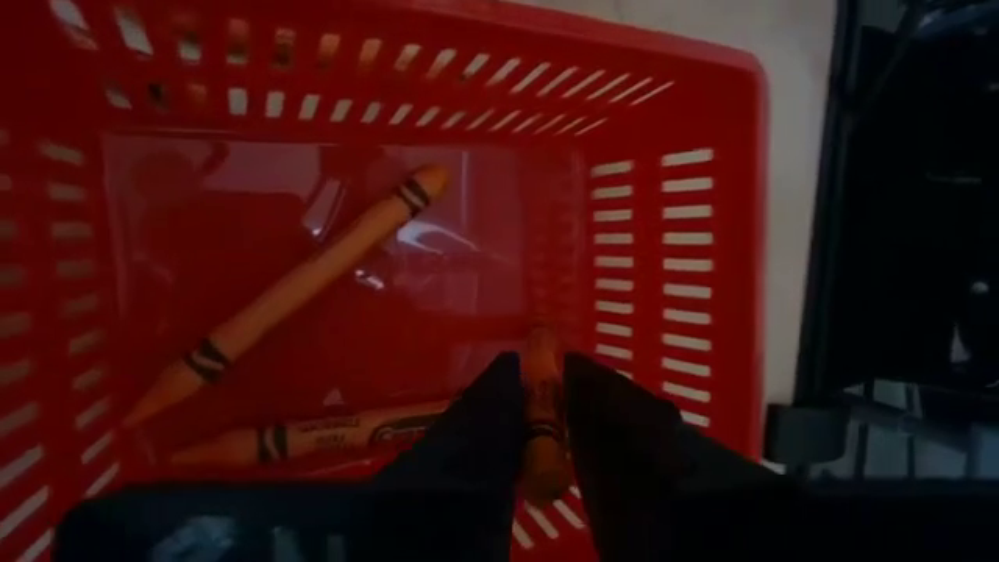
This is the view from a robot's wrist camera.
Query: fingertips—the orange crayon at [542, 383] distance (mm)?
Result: 12mm
